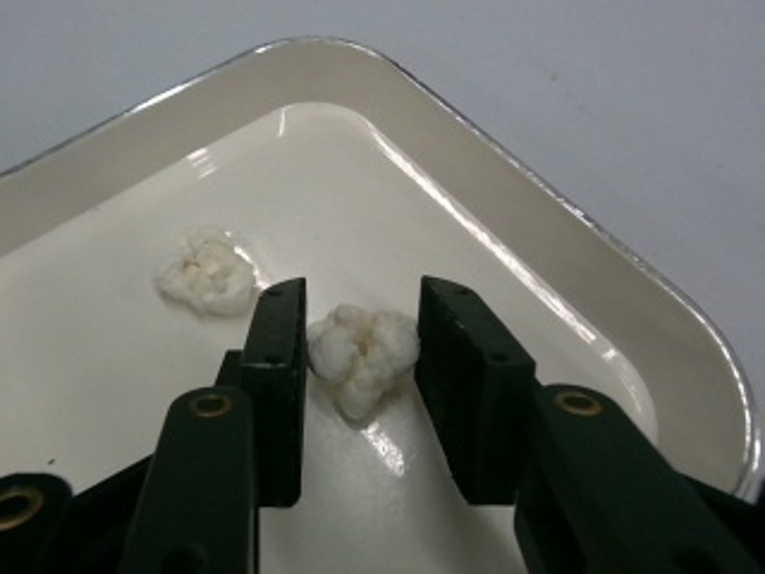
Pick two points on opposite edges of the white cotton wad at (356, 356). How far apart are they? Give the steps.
Real size ≈ 2.2 cm
Edges: (323, 380), (409, 320)
Size in pixels = √((409 - 323)² + (380 - 320)²) = 105 px
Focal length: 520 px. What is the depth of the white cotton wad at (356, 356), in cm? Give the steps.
Depth = focal length · real size / size in pixels = 520 · 2.2 / 105 = 10.9 cm
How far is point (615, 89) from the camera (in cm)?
15.8
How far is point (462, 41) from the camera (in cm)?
17.4
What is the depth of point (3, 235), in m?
0.136
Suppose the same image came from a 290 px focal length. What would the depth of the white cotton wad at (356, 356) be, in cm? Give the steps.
Depth = focal length · real size / size in pixels = 290 · 2.2 / 105 = 6.1 cm
